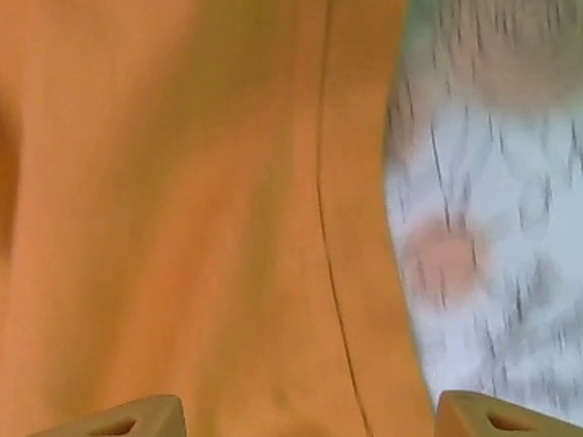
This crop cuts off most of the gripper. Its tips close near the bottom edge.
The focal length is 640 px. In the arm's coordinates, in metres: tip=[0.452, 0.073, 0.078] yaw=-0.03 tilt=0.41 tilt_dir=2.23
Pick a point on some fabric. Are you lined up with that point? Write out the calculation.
Fabric: at (90, 52)
Spot straight below the gripper: (379, 300)
Offset right in the image: about -0.067 m
Offset up in the image: about 0.059 m
Image right, in the arm's axes = (cos(yaw), sin(yaw)) = (cos(-0.03), sin(-0.03)) = (1.000, -0.030)
Image up, in the arm's axes = (-sin(yaw), cos(yaw)) = (0.030, 1.000)
Move = offset right * image right + offset up * image up = -0.067 * (1.000, -0.030) + 0.059 * (0.030, 1.000) = (-0.065, 0.061) m
Target = tip + move = (0.452, 0.073) + (-0.065, 0.061) = (0.387, 0.134) m
Distance to move = sqrt((-0.065)^2 + 0.061^2) = 0.089 m
Lined up (within 0.02 m)? 0.089 >= 0.02, so no
